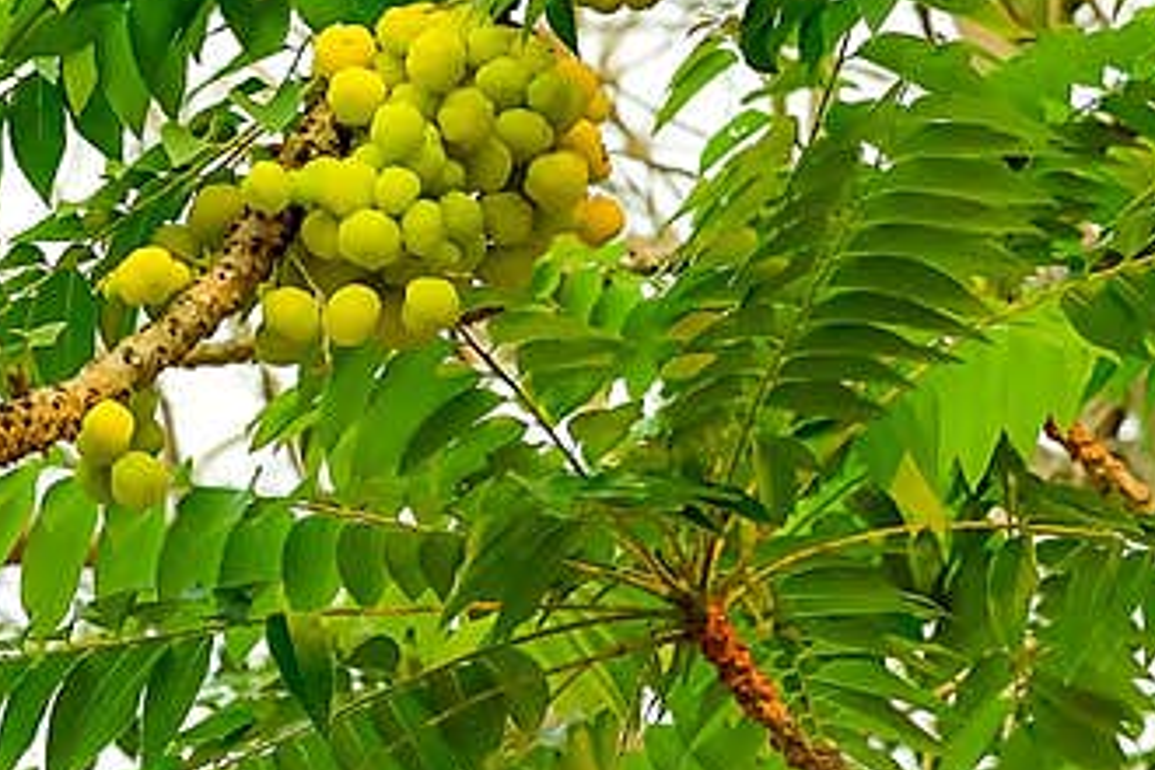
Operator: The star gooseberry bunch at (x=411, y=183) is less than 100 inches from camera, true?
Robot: Yes.
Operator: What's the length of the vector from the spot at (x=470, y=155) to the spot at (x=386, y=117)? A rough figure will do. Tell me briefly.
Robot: The distance from the spot at (x=470, y=155) to the spot at (x=386, y=117) is 1 inch.
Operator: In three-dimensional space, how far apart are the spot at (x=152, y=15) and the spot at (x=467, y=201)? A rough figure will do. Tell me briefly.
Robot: As the crow flies, the spot at (x=152, y=15) to the spot at (x=467, y=201) is 8 inches.
